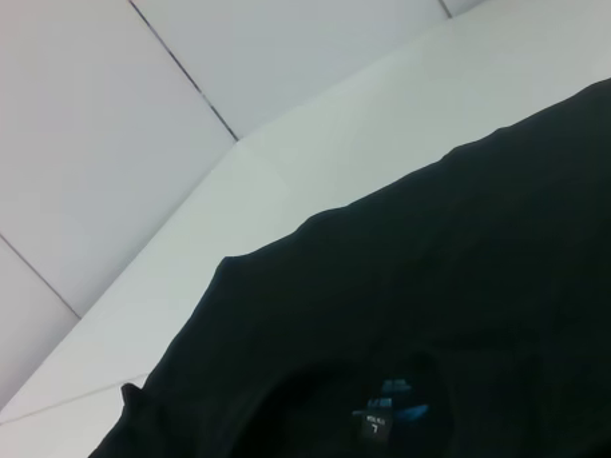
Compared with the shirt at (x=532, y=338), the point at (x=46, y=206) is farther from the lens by 25.9 inches.
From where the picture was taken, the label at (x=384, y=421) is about 15.4 inches away.
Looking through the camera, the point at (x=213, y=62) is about 47.6 inches away.
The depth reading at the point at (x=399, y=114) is 33.1 inches.
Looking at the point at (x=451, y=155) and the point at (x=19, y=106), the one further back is the point at (x=19, y=106).
